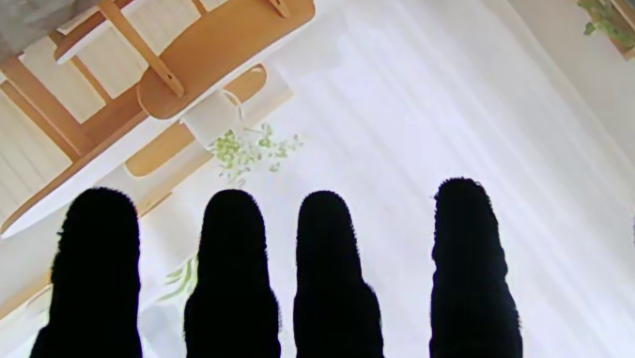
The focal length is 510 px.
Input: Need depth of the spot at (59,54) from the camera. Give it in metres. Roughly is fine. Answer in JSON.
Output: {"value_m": 0.46}
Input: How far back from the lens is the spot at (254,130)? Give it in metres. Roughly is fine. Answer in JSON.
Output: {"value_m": 0.45}
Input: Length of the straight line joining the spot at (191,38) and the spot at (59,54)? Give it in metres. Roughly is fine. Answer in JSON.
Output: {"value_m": 0.11}
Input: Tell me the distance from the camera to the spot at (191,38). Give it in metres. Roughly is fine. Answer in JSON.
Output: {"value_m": 0.46}
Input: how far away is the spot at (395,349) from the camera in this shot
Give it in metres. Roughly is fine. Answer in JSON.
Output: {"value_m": 0.44}
